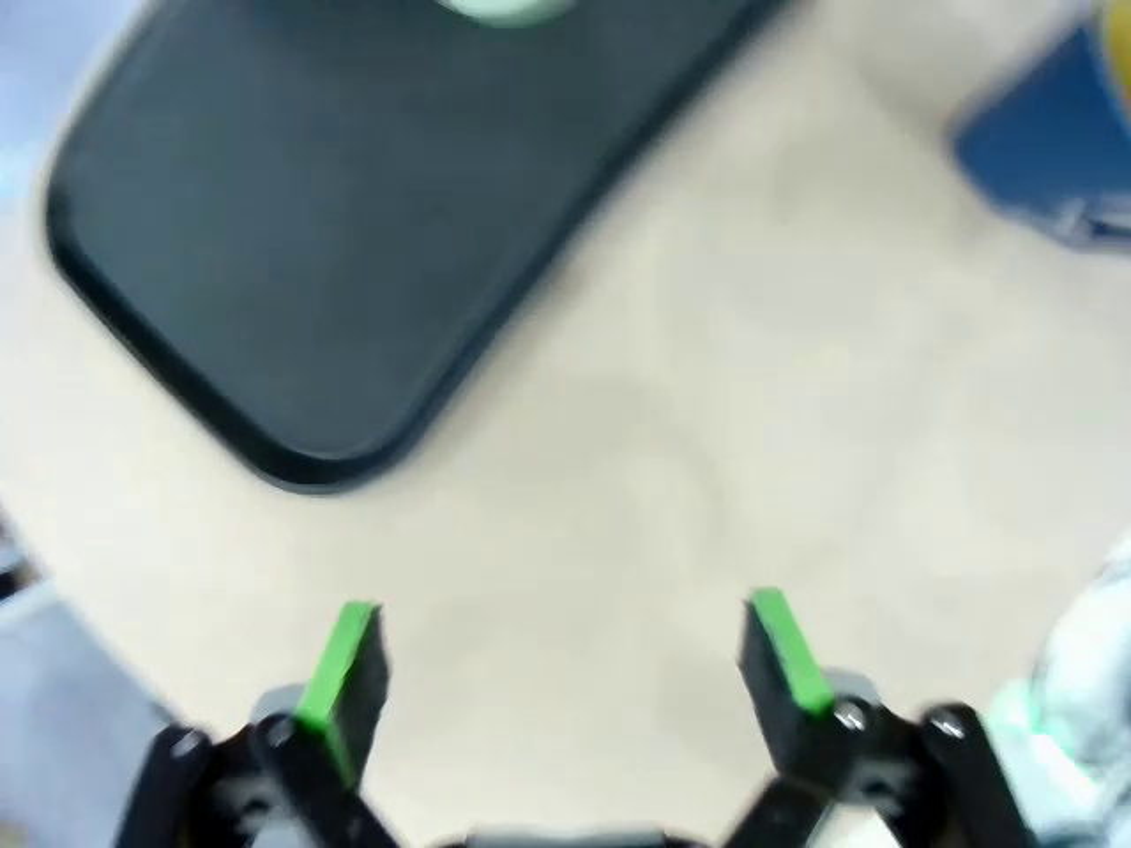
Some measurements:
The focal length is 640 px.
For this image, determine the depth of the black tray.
That's 24.2 cm.
